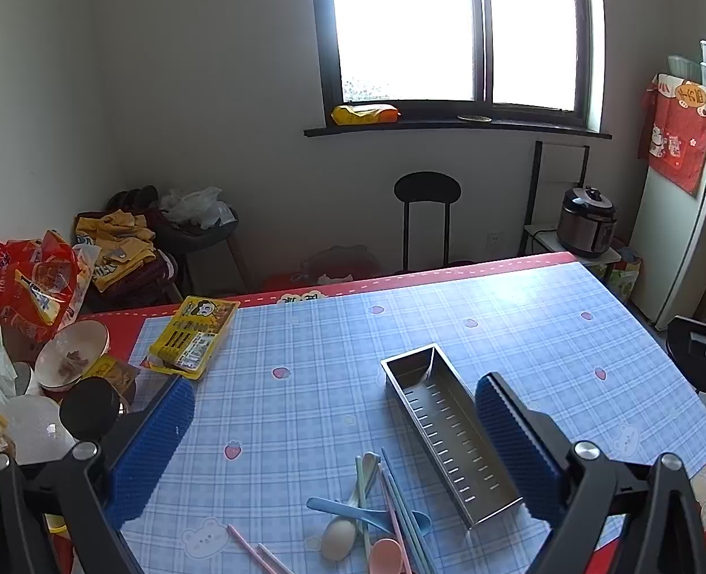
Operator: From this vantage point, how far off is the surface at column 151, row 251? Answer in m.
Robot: 0.875 m
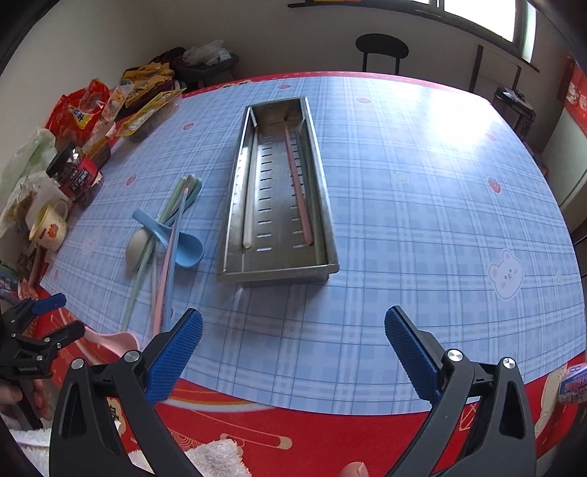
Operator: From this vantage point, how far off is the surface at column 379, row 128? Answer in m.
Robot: 0.299 m
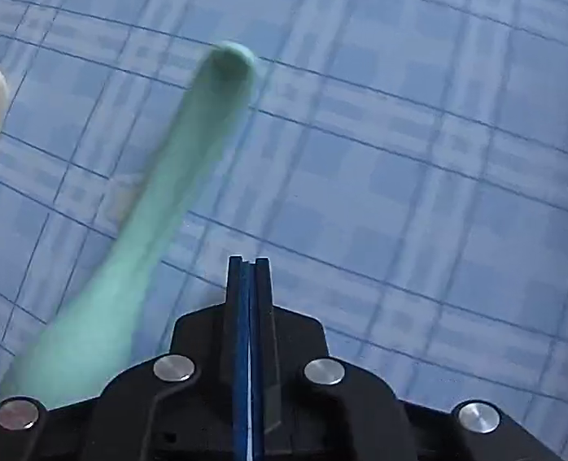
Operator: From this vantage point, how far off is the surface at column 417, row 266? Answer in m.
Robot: 0.132 m
